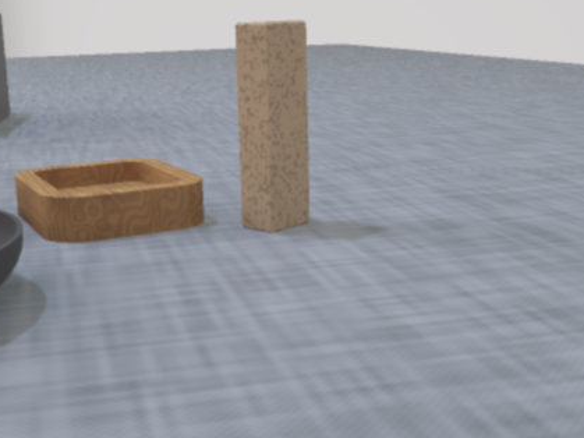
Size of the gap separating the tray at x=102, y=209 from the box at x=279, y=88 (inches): 0.7
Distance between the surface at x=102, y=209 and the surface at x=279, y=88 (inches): 3.1
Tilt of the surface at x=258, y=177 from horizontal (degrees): 90
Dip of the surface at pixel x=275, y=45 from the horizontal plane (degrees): 90
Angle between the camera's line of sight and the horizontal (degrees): 13
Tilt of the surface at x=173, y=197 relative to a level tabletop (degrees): 90
